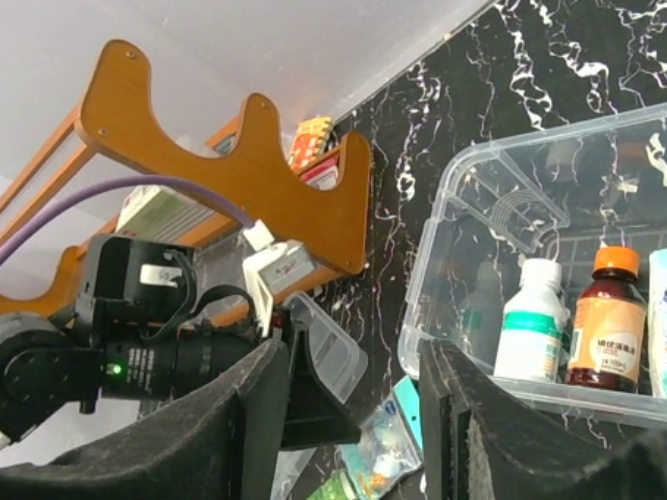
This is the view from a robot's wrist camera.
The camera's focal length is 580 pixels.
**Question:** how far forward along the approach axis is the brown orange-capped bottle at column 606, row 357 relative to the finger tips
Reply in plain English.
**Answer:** Roughly 10.9 centimeters.

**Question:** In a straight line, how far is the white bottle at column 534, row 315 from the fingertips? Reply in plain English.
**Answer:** Approximately 28.2 centimeters.

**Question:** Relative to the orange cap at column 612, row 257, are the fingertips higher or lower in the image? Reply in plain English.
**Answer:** The fingertips are lower in the image.

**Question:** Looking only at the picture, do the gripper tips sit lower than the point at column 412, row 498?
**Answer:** No.

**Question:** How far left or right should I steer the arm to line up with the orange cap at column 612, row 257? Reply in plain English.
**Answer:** 16.5 centimeters to the right, approximately.

